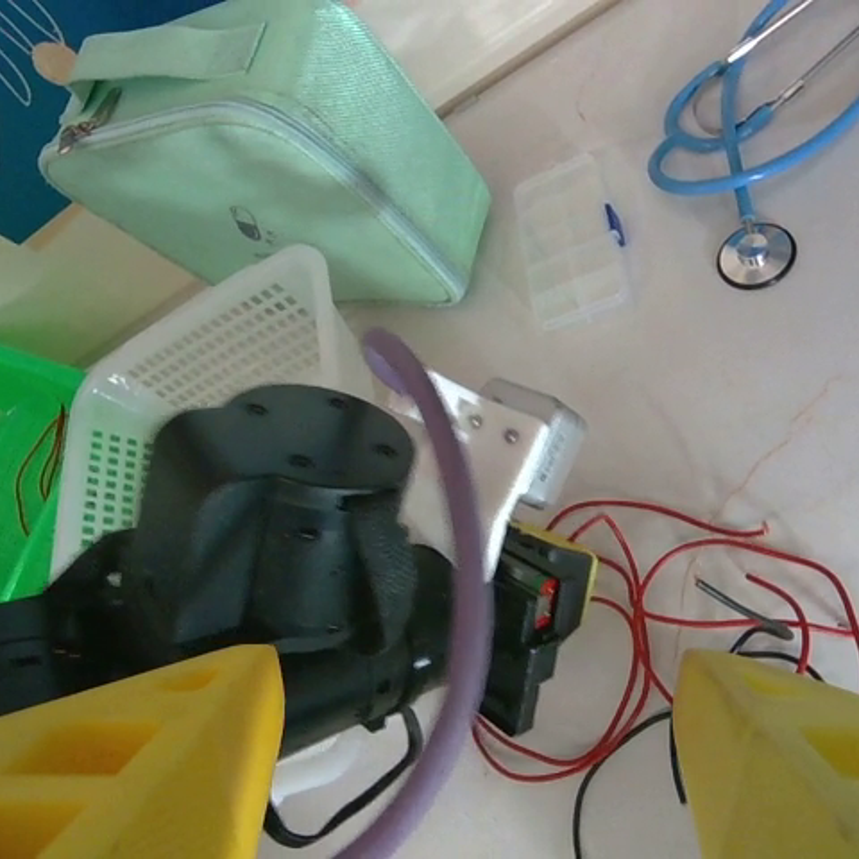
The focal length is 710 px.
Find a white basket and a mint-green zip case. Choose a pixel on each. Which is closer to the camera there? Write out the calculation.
White basket: pixel (267, 326), depth ~ 54.0 cm
Mint-green zip case: pixel (244, 129), depth ~ 37.2 cm
Depths: 37.2 < 54.0
Closer to the camera: mint-green zip case
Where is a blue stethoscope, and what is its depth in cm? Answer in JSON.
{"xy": [756, 255], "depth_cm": 42.3}
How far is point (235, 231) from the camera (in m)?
0.51
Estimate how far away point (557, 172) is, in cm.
51.1
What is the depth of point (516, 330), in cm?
50.3
